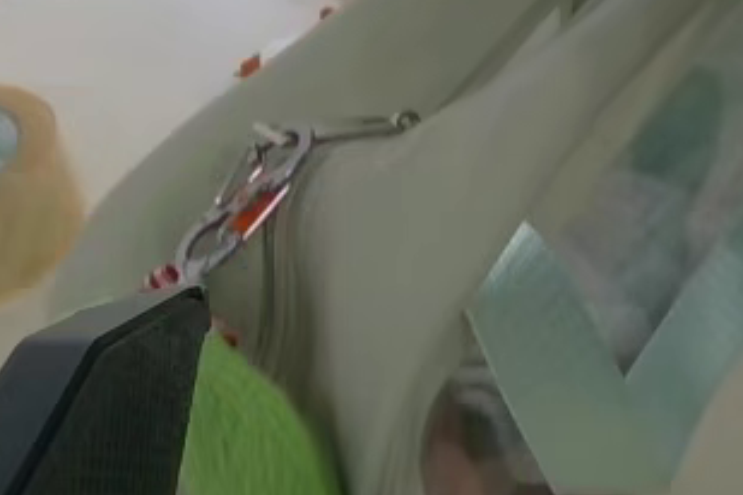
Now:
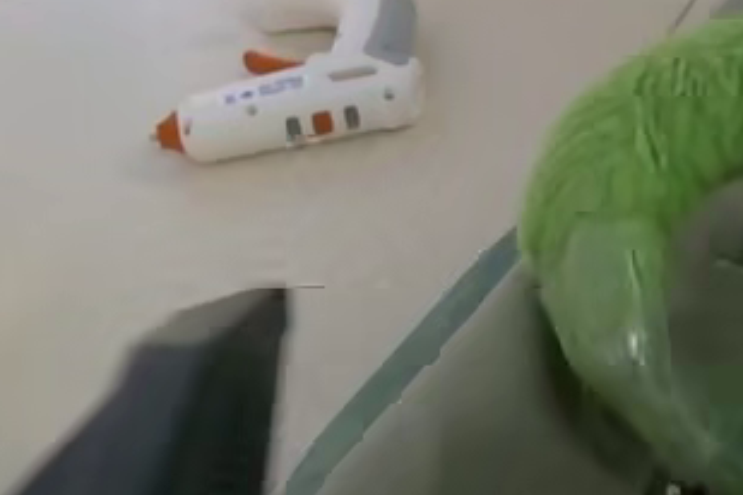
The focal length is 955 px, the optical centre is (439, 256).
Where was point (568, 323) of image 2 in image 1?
moved
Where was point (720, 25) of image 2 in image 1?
moved
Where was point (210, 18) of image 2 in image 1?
out of view
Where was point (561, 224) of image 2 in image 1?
moved
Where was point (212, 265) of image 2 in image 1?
hidden
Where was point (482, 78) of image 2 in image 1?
hidden
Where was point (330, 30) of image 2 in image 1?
out of view
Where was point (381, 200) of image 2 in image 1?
hidden
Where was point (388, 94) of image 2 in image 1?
hidden
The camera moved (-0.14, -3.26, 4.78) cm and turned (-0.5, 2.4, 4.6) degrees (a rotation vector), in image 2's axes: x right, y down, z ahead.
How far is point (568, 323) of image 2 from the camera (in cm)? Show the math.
Same point in image 1: it moved, so can't triangulate
Depth ~ 10.5 cm
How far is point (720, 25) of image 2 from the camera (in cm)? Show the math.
Same point in image 1: it moved, so can't triangulate
Depth ~ 11.0 cm
